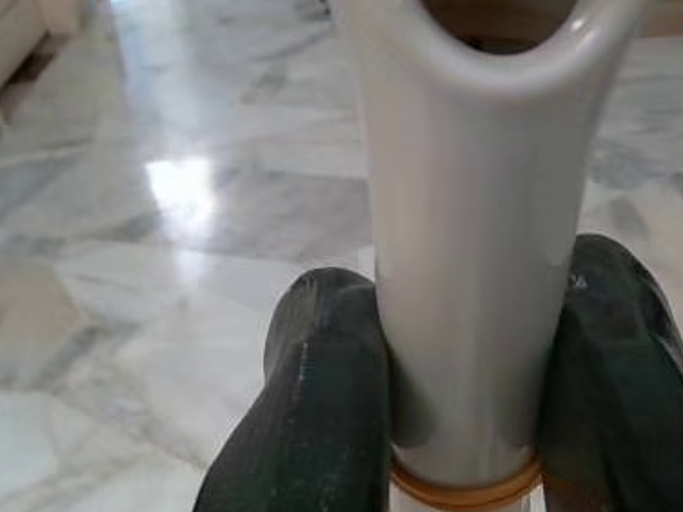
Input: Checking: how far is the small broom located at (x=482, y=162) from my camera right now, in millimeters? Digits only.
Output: 63
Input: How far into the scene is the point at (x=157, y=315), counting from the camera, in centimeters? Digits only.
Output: 127.8
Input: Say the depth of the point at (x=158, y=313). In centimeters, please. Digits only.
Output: 128.2
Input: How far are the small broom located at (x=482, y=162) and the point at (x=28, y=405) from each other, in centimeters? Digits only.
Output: 120.9
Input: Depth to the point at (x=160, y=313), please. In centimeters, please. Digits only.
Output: 128.2
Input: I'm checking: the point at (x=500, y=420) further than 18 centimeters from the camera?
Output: no
